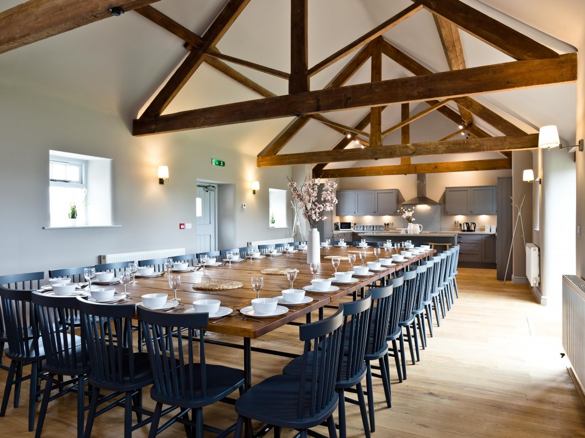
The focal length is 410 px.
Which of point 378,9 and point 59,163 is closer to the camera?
point 59,163

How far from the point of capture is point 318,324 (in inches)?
67.3

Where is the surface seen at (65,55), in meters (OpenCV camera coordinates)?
(-2.45, -1.77, 4.46)

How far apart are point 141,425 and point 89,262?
348cm

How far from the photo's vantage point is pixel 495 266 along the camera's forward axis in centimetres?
1005

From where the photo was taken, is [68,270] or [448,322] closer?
[68,270]

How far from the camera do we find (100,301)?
2501mm

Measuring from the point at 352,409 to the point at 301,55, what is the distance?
12.6ft

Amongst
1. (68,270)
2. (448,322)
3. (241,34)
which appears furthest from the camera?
(241,34)

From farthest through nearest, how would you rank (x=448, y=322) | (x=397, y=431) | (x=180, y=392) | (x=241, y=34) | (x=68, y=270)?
1. (x=241, y=34)
2. (x=448, y=322)
3. (x=68, y=270)
4. (x=397, y=431)
5. (x=180, y=392)

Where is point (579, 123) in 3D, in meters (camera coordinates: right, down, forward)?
(2.37, -0.79, 3.39)

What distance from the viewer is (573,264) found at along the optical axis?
19.2ft

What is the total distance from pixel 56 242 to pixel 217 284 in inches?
110

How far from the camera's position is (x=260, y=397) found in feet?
6.31

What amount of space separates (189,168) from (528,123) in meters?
5.33

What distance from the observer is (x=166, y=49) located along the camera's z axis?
5.36m

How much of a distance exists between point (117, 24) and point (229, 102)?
240 centimetres

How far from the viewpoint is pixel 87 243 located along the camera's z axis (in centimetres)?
512

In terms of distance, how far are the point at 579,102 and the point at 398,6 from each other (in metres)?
3.16

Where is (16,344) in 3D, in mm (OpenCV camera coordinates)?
(-1733, 786, 2596)

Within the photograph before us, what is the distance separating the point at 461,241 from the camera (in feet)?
33.4

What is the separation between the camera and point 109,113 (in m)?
5.46
